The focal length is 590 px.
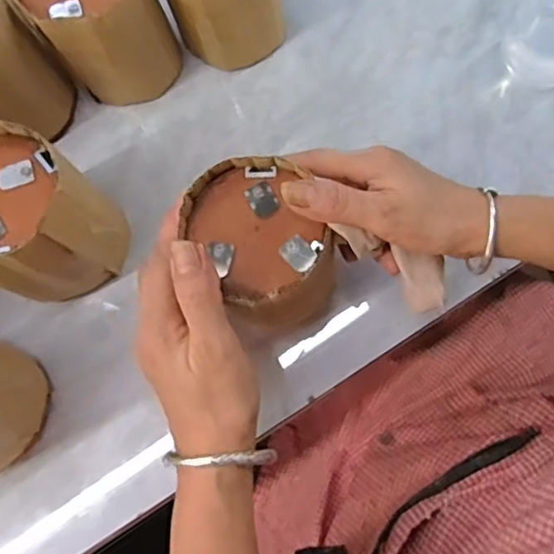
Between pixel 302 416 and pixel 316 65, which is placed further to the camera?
pixel 302 416

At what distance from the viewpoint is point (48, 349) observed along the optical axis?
447 mm

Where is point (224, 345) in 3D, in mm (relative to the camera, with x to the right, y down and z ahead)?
(-24, 32, 321)

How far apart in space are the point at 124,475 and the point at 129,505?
1.8 cm

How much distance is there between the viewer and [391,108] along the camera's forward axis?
45.5cm

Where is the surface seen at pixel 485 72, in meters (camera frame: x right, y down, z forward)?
(0.175, -0.171, 0.453)

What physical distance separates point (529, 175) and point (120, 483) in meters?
0.35

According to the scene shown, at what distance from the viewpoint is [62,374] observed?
0.44 m

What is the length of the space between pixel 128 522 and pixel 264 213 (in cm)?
21.7

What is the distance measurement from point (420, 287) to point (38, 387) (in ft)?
0.84

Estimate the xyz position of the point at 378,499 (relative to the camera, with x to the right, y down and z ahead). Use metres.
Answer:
(0.083, 0.165, 0.481)

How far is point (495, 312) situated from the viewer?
1.602ft

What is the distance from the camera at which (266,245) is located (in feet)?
1.12

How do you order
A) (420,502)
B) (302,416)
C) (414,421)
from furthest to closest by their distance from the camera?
1. (302,416)
2. (414,421)
3. (420,502)

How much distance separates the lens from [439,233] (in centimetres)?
31.7

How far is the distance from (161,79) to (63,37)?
0.295ft

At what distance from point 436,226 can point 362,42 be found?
0.761ft

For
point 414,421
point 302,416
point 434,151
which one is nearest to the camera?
point 434,151

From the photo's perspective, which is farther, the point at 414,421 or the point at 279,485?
the point at 279,485

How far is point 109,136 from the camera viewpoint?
47.6 centimetres

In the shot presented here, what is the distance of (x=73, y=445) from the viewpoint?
43.3cm

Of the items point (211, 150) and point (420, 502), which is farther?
point (211, 150)

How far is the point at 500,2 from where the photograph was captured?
1.524ft
